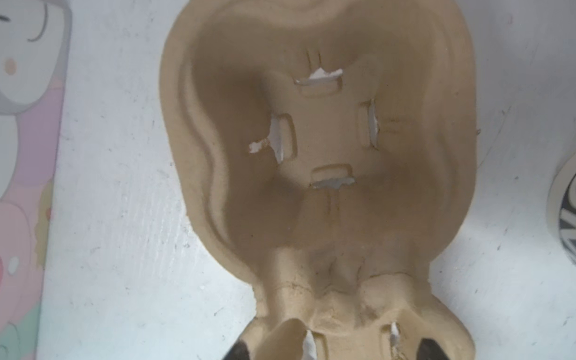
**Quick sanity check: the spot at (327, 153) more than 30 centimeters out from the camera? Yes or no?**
No

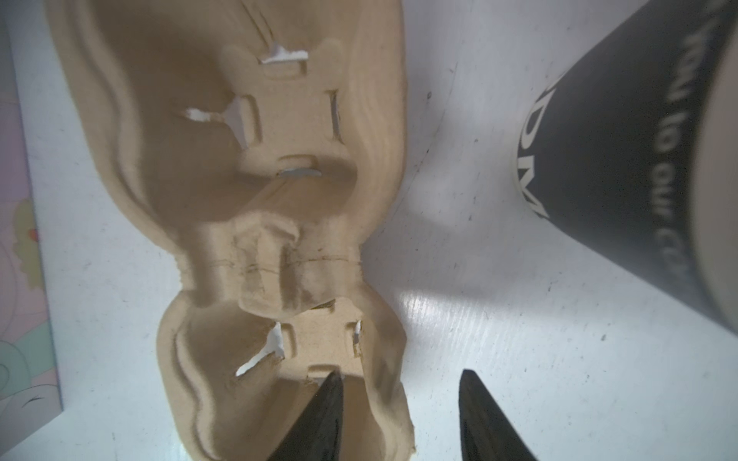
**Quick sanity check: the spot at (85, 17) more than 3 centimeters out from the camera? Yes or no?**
Yes

